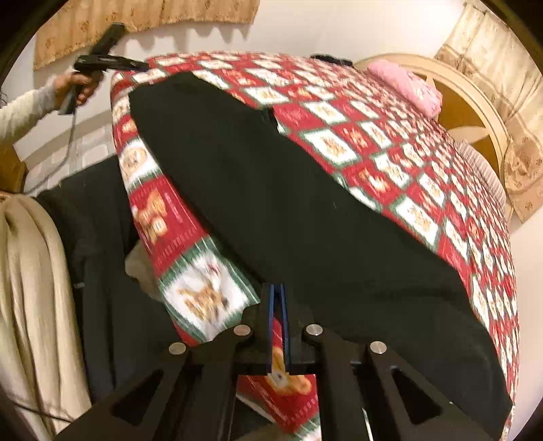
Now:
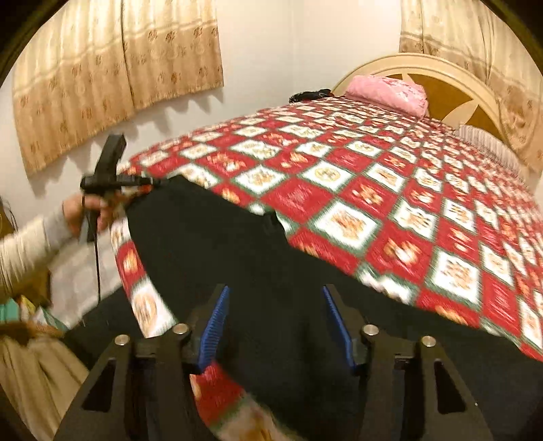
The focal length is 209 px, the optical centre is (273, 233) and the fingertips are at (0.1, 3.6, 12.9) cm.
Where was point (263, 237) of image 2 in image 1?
[260, 124]
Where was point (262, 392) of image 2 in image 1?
[227, 241]
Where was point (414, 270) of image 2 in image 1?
[382, 196]
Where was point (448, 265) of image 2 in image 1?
[412, 208]
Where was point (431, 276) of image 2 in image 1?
[395, 206]
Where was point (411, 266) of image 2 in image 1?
[380, 193]
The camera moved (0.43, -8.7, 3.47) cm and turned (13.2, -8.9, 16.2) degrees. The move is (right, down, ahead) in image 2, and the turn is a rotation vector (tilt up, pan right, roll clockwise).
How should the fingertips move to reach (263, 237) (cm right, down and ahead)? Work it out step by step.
In image 1: (260, 124)
Lens distortion: too large to triangulate
Depth ≈ 25.2 cm
Right of the camera = (x - centre x) · depth / focal length = (263 - 273) · 25.2 / 209 = -1.2 cm
Down from the camera = (y - centre y) · depth / focal length = (237 - 233) · 25.2 / 209 = 0.5 cm
From the fingertips = (right, down, depth) - fingertips = (-1.2, 0.5, 25.2) - (0.1, 3.6, 12.9) = (-1.3, -3.1, 12.3) cm
Between the fingers? no
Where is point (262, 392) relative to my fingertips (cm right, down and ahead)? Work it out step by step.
In image 1: (227, 241)
Lens distortion: too large to triangulate
Depth ≈ 13.8 cm
Right of the camera ≈ -0.9 cm
Down from the camera ≈ 13.4 cm
From the fingertips = (right, down, depth) - fingertips = (-0.9, 13.4, 13.8) - (0.1, 3.6, 12.9) = (-1.0, 9.8, 0.9) cm
Between the fingers? no
